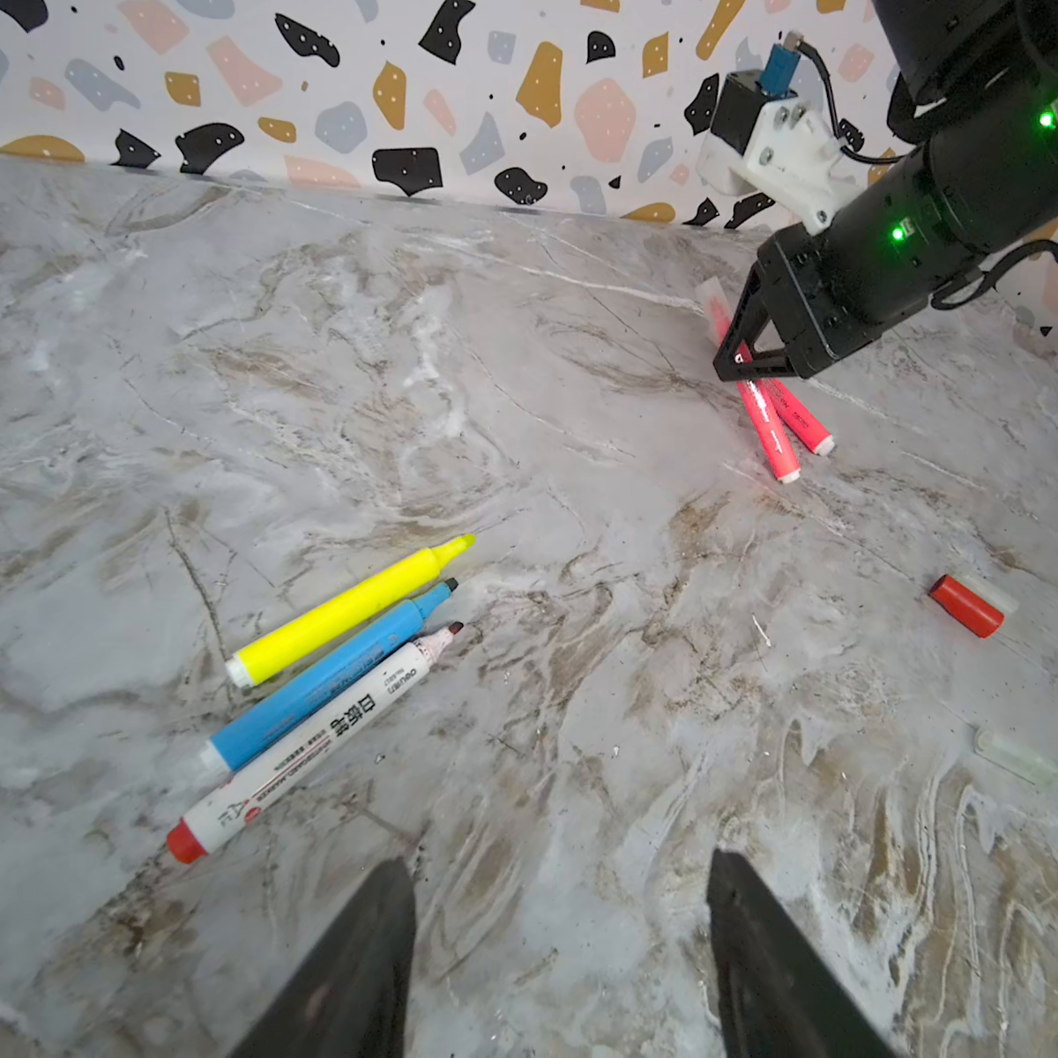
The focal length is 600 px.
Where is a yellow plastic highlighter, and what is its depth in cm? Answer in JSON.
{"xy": [273, 651], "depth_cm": 24.6}
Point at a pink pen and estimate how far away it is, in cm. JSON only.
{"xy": [785, 402], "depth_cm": 42.8}
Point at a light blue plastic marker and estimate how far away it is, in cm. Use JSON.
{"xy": [268, 721], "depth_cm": 23.1}
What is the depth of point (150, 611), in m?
0.256
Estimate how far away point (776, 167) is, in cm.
31.2
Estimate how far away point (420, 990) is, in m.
0.206
